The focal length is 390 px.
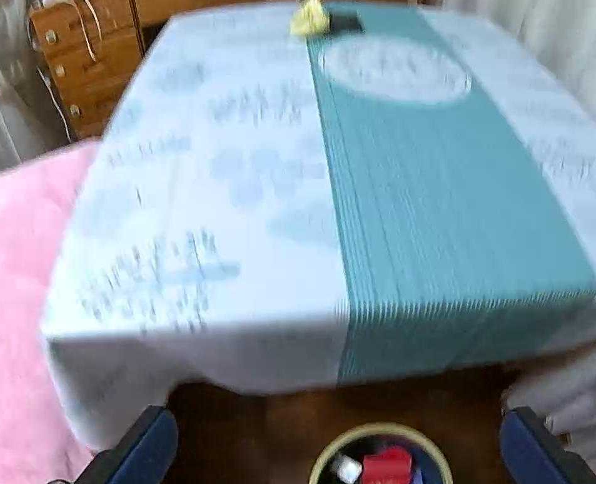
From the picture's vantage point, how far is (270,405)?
82.9 cm

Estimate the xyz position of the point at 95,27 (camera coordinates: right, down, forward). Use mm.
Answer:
(-596, -647, 889)

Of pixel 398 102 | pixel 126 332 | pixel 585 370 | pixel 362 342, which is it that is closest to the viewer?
pixel 126 332

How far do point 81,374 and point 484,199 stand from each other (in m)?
0.38

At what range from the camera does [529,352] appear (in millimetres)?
355

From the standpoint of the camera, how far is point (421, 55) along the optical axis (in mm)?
494

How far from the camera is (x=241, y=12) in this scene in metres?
0.62

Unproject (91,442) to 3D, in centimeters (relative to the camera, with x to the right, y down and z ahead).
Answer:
(-21.5, 19.0, 30.9)

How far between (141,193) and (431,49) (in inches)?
18.11

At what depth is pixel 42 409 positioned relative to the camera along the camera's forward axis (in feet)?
1.10

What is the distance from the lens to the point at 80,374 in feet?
0.90

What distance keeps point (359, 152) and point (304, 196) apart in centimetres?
7.7

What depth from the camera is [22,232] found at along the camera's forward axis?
0.48m

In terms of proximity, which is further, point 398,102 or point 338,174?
point 398,102

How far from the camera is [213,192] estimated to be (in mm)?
320

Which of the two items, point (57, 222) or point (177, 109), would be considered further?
point (57, 222)

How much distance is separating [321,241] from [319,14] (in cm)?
39.4
